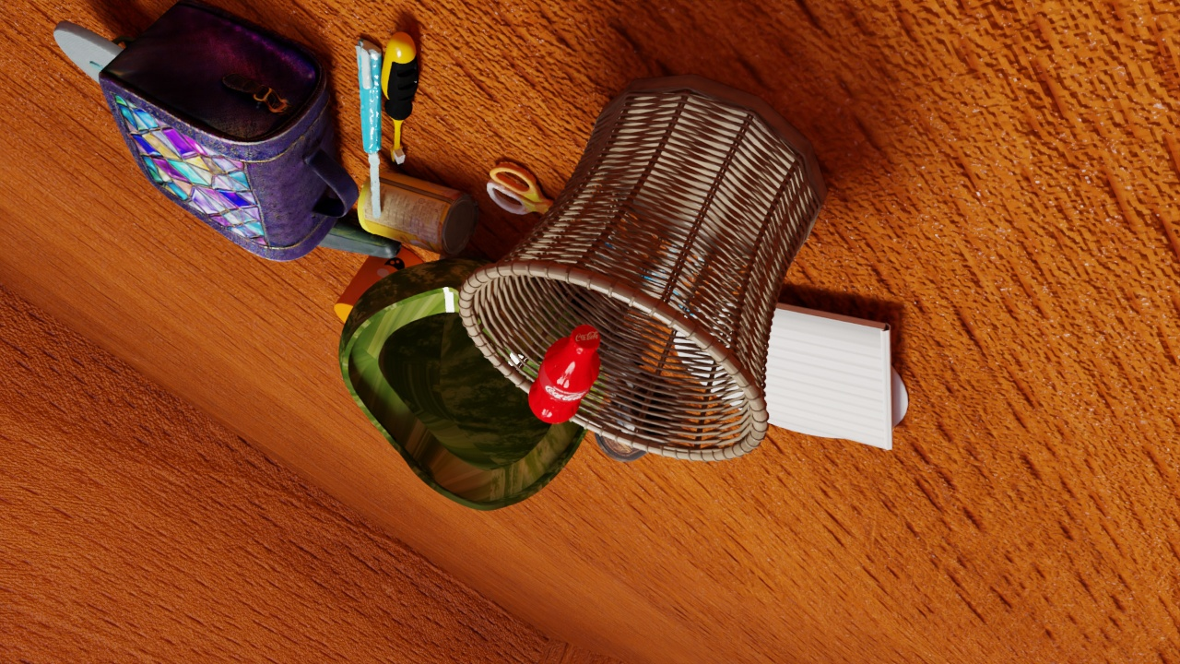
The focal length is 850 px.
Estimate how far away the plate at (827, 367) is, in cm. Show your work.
Opposite edges: (765, 371), (907, 398)
Physical span across the view ≈ 14.7 cm
Span in pixels = √((907 − 765)² + (398 − 371)²) = 145 px
Depth = focal length × physical span / span in pixels = 850 × 14.7 / 145 = 86.2 cm
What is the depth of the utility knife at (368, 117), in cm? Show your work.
Opposite edges: (368, 40), (379, 217)
Physical span across the view ≈ 16.0 cm
Span in pixels = √((379 − 368)² + (217 − 40)²) = 177 px
Depth = focal length × physical span / span in pixels = 850 × 16.0 / 177 = 76.8 cm
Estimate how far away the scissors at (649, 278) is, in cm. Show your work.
Opposite edges: (603, 243), (690, 291)
Physical span across the view ≈ 9.4 cm
Span in pixels = √((690 − 603)² + (291 − 243)²) = 99 px
Depth = focal length × physical span / span in pixels = 850 × 9.4 / 99 = 80.7 cm
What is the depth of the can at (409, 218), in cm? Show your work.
Opposite edges: (358, 196), (474, 229)
Physical span across the view ≈ 12.1 cm
Span in pixels = √((474 − 358)² + (229 − 196)²) = 121 px
Depth = focal length × physical span / span in pixels = 850 × 12.1 / 121 = 85.0 cm
